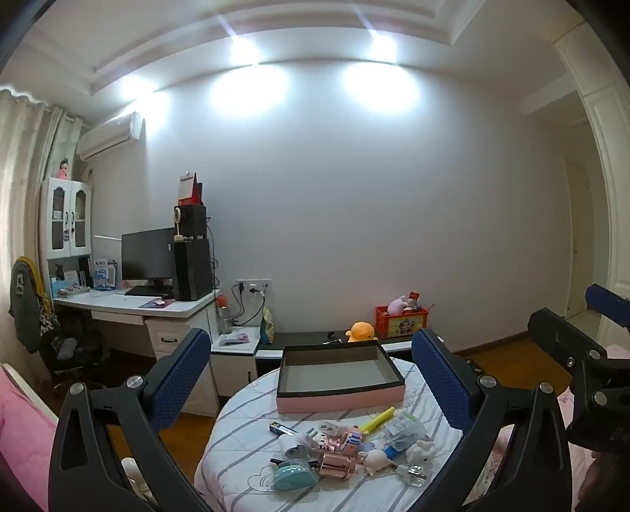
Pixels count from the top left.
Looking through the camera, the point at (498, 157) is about 158.4 cm away.
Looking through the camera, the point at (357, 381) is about 55.5 cm away.
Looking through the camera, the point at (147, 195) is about 161.6 cm away.
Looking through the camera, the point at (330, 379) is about 57.4 cm away.
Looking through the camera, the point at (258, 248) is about 164.8 cm away.
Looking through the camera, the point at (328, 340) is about 151.7 cm away.
